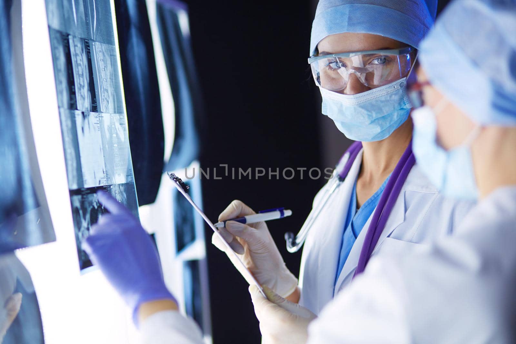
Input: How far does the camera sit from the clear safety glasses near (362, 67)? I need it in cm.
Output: From the lens, the clear safety glasses near (362, 67) is about 99.8 cm away.
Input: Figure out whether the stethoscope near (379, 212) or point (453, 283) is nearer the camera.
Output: In this photo, of point (453, 283) and the stethoscope near (379, 212), the one closer to the camera is point (453, 283).
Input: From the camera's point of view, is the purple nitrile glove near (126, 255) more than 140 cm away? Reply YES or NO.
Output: NO
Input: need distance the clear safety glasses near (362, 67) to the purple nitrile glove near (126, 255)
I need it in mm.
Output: A straight line from the clear safety glasses near (362, 67) to the purple nitrile glove near (126, 255) would be 492 mm long.
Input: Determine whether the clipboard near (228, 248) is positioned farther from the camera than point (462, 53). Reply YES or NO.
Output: YES
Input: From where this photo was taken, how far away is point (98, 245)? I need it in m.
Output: Point (98, 245) lies at roughly 0.778 m from the camera.
